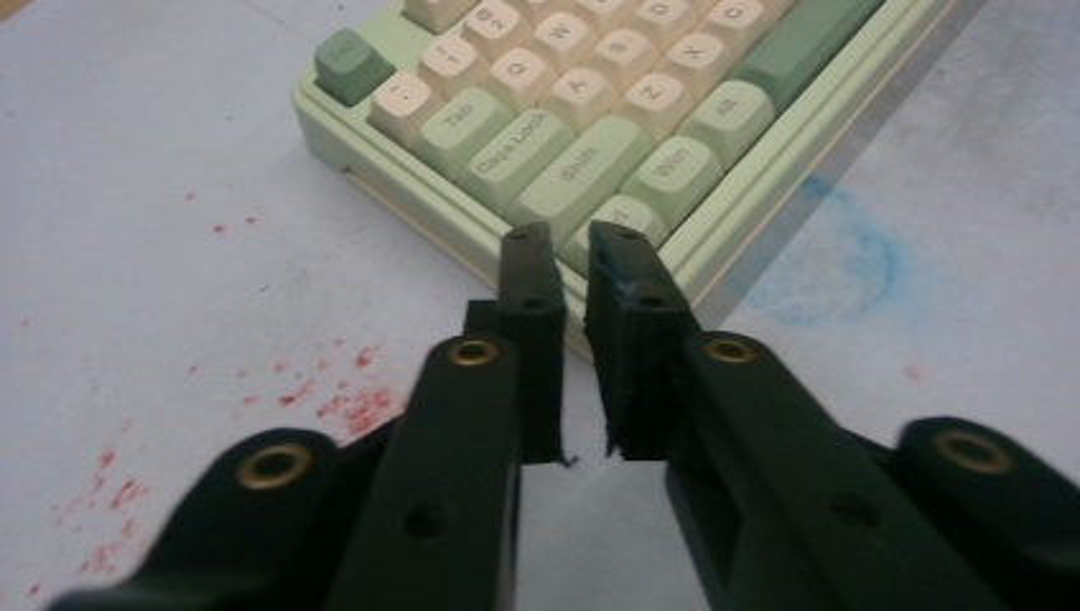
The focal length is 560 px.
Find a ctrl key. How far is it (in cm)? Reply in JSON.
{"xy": [355, 70], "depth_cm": 16.4}
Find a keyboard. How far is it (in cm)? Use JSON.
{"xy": [645, 115], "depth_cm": 14.6}
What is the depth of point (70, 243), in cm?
20.3
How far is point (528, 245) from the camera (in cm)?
10.5
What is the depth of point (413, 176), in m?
0.156
